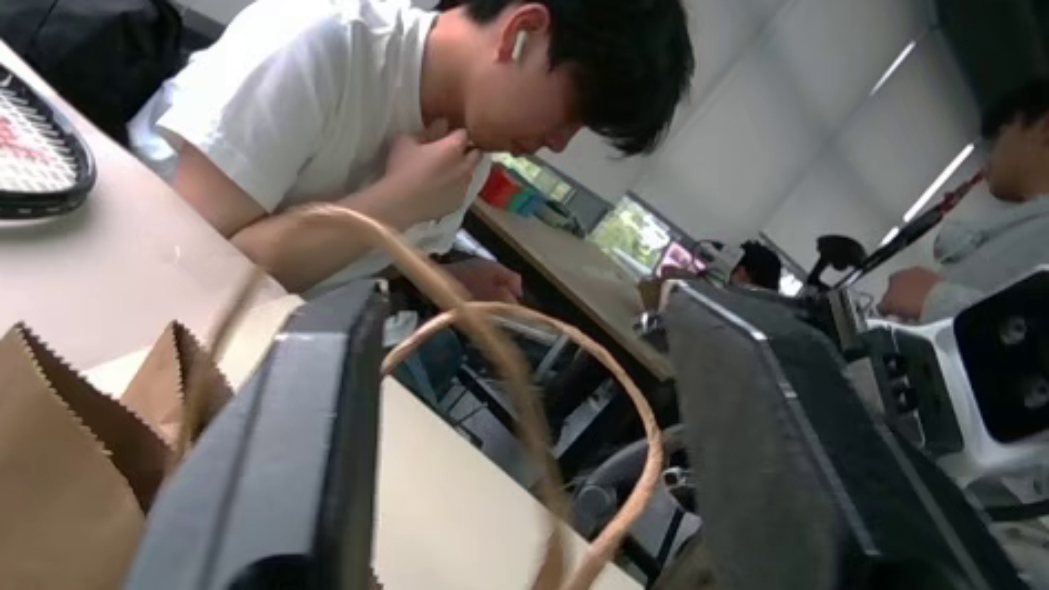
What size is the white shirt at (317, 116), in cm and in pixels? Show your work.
Actual size ≈ 21.9 cm
Edge pixels: (231, 25), (376, 178)
Size in the image = √((376 − 231)² + (178 − 25)²) = 211 px
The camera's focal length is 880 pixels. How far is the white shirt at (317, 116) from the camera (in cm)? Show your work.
Distance = focal length × actual size / size in the image = 880 × 21.9 / 211 = 91.3 cm
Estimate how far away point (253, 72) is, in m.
0.872
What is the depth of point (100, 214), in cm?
64.7
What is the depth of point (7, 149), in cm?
60.2
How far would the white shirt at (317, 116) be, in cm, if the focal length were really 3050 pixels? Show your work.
Distance = focal length × actual size / size in the image = 3050 × 21.9 / 211 = 316.6 cm
